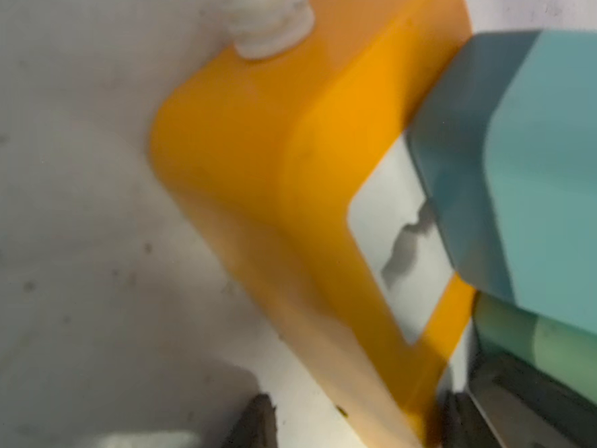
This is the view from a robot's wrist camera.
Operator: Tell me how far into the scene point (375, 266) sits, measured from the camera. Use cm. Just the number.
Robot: 6.8
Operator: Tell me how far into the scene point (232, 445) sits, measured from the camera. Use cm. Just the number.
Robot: 8.6
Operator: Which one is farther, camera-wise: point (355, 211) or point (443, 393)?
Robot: point (443, 393)
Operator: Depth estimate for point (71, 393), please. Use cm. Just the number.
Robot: 7.7
